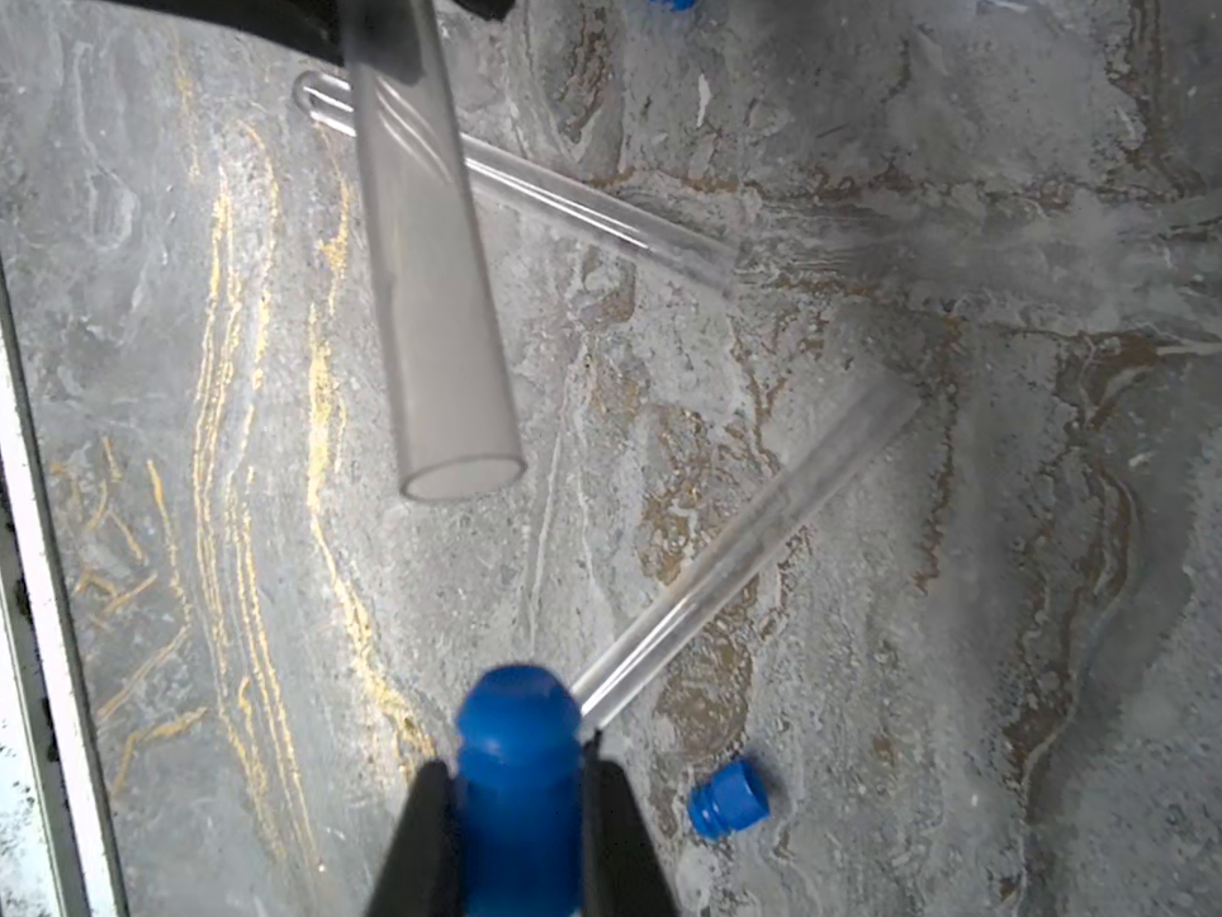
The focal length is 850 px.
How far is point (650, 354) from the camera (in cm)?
26.0
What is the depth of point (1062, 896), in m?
0.238
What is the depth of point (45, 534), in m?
0.276
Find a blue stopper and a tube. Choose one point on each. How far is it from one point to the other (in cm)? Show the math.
Blue stopper: pixel (519, 722), depth ≈ 8.8 cm
Tube: pixel (881, 410), depth ≈ 25.1 cm
Difference across the image ≈ 10.3 cm
Depth difference = 25.1 - 8.8 = 16.3 cm
Total distance = √(difference across the image² + depth difference²) = √(10.3² + 16.3²) = 19.3 cm
